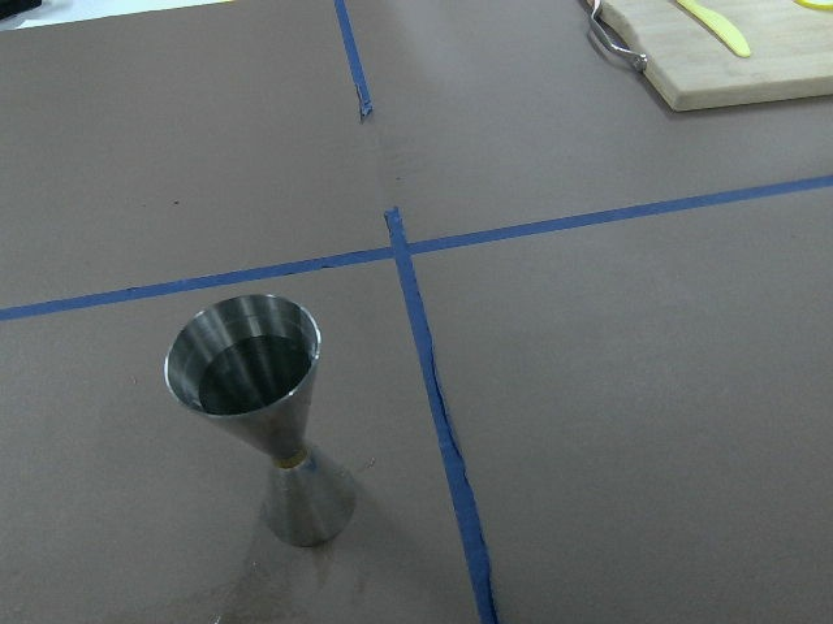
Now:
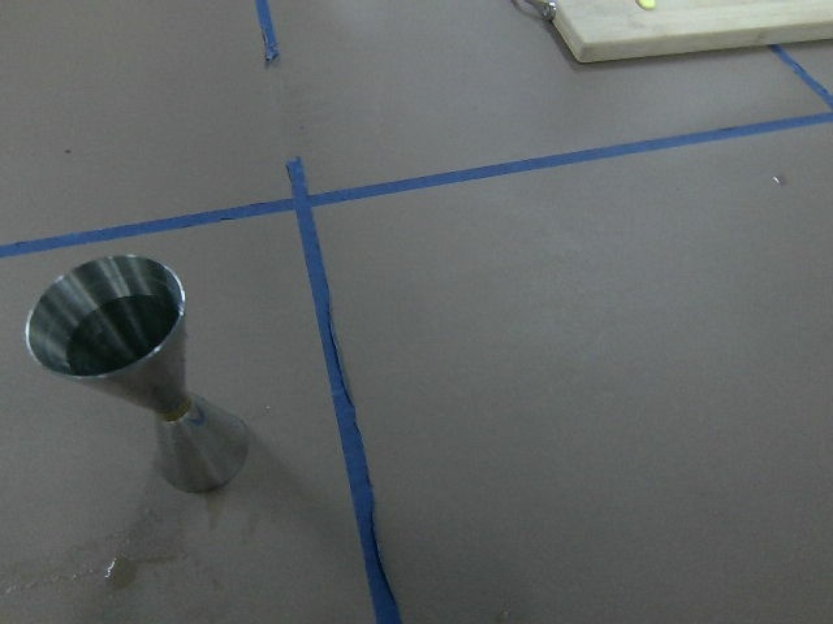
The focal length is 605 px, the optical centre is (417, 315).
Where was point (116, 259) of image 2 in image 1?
[253, 297]
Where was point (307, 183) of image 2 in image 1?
[406, 232]
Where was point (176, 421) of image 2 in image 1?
[291, 469]
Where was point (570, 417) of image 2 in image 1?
[699, 479]
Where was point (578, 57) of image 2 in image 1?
[674, 106]
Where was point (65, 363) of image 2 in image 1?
[198, 402]
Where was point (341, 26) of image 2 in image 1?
[433, 82]
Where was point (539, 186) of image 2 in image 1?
[644, 234]
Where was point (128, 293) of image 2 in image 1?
[260, 332]
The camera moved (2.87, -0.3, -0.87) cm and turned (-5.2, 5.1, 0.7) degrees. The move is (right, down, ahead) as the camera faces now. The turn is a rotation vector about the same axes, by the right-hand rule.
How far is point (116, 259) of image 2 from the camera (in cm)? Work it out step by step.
In image 1: (253, 297)
Lens distortion: small
Without the rotation = (253, 297) rotated by (5.2, -5.1, -0.7) degrees = (192, 243)
Parallax in x = 192 - 116 = 76 px
Pixels from centre = 192 - 417 = -225 px
Depth = (focal length * move right - pixels from centre * move ahead) / parallax = (605 * 2.87 - (-225) * (-0.87)) / 76 = (1736.35 - 195.75) / 76 = 1540.6 / 76 = 20.3 cm
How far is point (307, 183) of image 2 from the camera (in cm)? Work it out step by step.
In image 1: (406, 232)
Lens distortion: small
Without the rotation = (406, 232) rotated by (5.2, -5.1, -0.7) degrees = (350, 175)
Parallax in x = 350 - 307 = 43 px
Pixels from centre = 350 - 417 = -67 px
Depth = (focal length * move right - pixels from centre * move ahead) / parallax = (605 * 2.87 - (-67) * (-0.87)) / 43 = (1736.35 - 58.29) / 43 = 1678.06 / 43 = 39.0 cm
